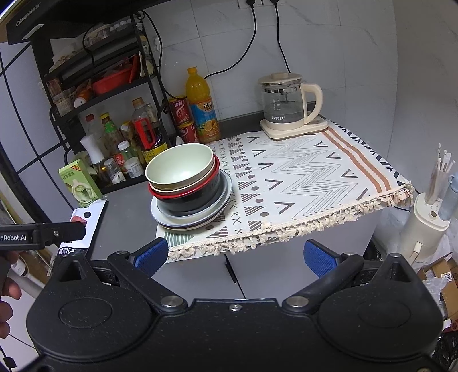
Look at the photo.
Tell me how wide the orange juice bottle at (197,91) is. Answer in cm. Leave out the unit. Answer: 7.8
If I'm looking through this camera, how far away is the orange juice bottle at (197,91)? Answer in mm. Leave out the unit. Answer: 661
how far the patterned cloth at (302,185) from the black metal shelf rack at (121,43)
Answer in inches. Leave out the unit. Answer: 29.9
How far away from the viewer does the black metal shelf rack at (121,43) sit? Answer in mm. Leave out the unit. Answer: 541
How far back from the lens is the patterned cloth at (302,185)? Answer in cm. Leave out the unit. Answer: 50.9
